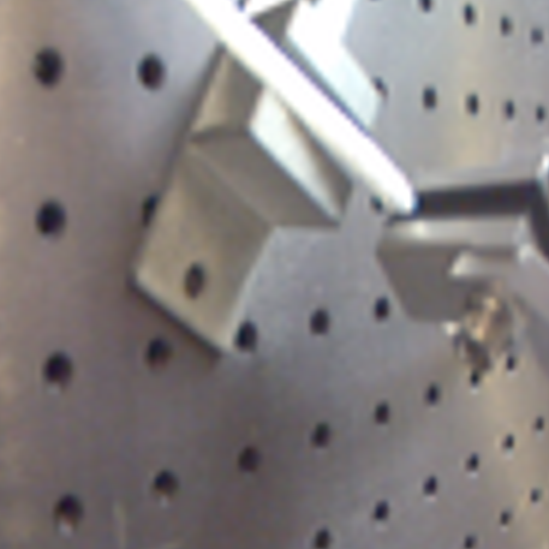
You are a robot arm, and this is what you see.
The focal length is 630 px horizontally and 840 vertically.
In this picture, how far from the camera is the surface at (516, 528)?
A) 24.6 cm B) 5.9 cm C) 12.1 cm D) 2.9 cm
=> A)
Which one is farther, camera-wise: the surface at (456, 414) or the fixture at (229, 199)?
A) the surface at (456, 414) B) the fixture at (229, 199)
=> A)
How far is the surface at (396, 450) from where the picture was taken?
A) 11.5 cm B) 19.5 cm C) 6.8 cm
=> B)
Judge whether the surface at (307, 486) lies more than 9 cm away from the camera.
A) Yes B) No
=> A)
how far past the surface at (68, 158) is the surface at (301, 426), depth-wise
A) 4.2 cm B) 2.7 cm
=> A)
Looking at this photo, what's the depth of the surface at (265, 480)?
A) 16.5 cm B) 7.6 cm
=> A)
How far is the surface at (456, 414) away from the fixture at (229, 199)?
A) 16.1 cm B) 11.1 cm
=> B)
